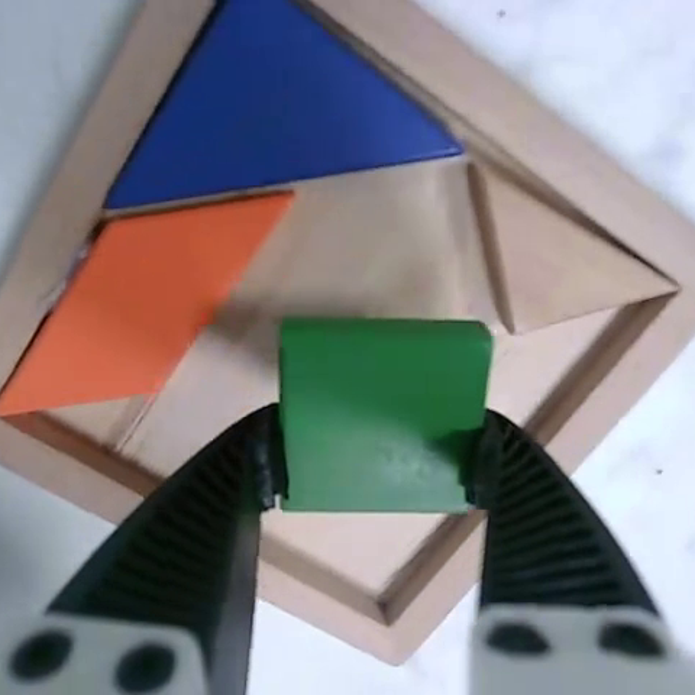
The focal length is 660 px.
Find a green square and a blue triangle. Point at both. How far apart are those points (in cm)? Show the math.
Green square: at (384, 413), depth ≈ 11.8 cm
Blue triangle: at (272, 102), depth ≈ 11.8 cm
Gap across the image ≈ 5.9 cm
Depth gap = 11.8 - 11.8 = 0.0 cm
Straight-line distance = √(gap across the image² + depth gap²) = √(5.9² + 0.0²) = 5.9 cm
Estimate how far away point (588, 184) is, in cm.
12.9
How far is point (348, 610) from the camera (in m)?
0.16
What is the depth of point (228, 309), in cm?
13.8
